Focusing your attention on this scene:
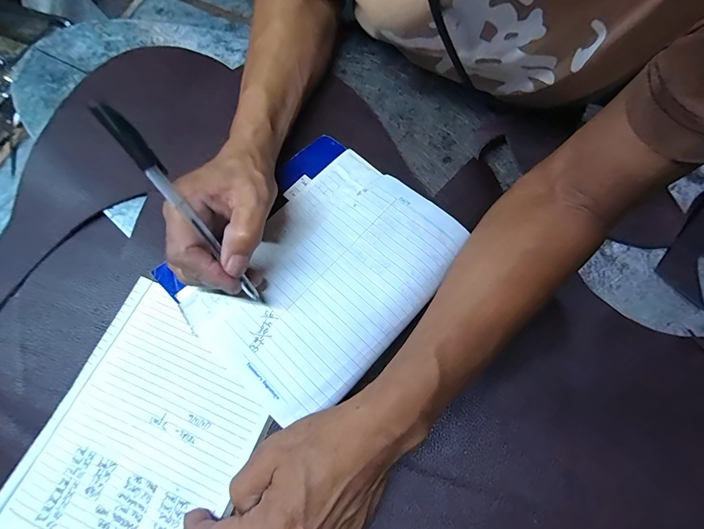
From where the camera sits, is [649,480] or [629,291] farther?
[629,291]

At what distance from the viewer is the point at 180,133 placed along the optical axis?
0.361 m

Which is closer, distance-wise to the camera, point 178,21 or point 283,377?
point 283,377

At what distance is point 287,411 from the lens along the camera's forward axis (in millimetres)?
242

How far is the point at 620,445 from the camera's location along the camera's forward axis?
24.8cm

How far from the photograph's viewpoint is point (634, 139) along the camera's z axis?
8.94 inches

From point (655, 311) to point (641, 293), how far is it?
17 mm

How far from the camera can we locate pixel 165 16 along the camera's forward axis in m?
0.405

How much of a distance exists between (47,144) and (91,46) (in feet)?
0.418

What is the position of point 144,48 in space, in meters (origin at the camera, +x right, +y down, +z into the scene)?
(-0.231, -0.241, 0.375)

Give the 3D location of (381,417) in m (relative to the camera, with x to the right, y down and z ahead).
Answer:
(0.018, 0.095, 0.209)

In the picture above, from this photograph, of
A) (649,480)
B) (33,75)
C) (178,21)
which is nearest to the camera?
(649,480)

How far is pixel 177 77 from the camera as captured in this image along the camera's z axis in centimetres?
37.2

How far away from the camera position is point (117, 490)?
23.3 cm

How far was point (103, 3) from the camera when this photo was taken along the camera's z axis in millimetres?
1237

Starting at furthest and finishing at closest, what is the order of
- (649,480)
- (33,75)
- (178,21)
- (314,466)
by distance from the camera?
(178,21) > (33,75) > (649,480) > (314,466)

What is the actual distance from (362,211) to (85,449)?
10.77 inches

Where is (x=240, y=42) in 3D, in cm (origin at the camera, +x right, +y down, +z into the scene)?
(-13.0, -25.8, 39.2)

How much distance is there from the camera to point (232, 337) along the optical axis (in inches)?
10.33

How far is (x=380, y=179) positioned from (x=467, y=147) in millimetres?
110

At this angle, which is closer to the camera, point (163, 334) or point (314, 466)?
point (314, 466)

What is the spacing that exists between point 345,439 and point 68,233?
31.0 cm

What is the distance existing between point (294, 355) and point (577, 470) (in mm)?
225
